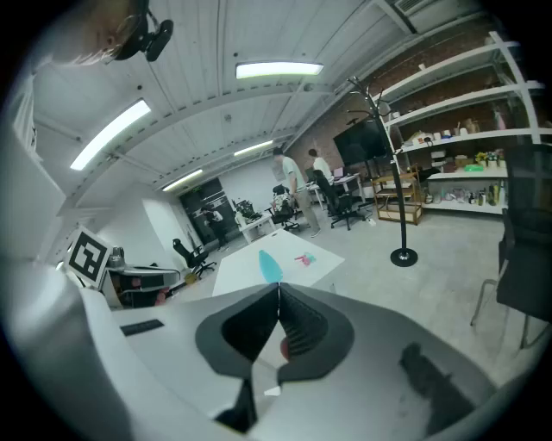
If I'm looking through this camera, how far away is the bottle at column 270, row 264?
0.5m
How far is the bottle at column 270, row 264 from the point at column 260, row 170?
5.2m
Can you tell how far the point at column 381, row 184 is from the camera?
2.2m
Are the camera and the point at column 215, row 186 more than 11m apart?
No
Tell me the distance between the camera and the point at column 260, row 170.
5.1m
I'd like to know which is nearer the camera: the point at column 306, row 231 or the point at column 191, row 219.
The point at column 306, row 231
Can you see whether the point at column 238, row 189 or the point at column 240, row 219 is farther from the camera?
The point at column 238, row 189
